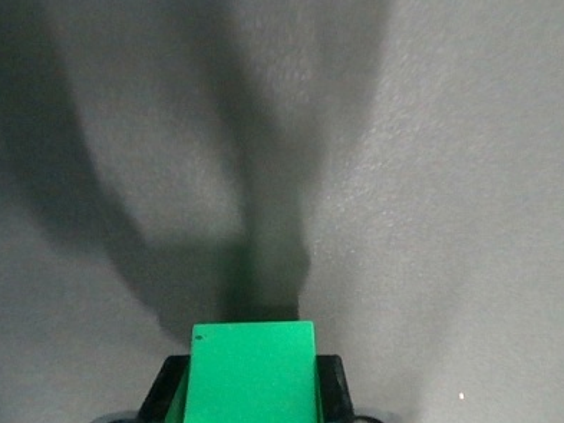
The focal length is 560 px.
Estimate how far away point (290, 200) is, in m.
0.150
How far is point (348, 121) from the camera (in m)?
0.137
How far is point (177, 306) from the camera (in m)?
0.171
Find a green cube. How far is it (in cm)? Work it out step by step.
Position in the image: (251, 417)
Endpoints: (186, 409), (319, 405)
Size in the image = sqrt((319 - 186)**2 + (409 - 405)**2) = 133 px
Physical size ~ 3.2 cm
Distance from the camera = focal length * physical size / size in the image = 560 * 3.2 / 133 = 13.5 cm
